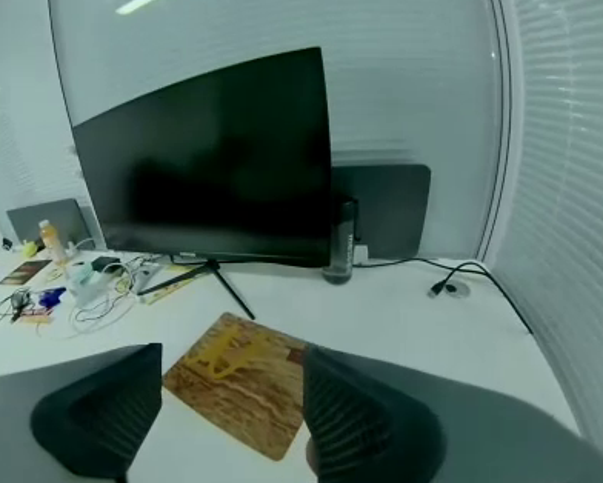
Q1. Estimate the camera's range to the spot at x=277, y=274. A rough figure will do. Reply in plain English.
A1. Maybe 595 mm.

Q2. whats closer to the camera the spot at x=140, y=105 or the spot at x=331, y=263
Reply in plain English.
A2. It looks like the spot at x=140, y=105 is nearer.

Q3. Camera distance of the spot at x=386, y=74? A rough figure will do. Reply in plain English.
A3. Roughly 446 mm from the viewpoint.

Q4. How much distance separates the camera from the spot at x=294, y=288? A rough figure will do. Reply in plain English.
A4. 550 mm from the camera.

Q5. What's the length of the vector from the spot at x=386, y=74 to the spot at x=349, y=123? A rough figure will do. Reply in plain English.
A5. Around 135 mm, point to point.

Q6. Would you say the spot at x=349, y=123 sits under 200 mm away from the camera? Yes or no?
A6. No.

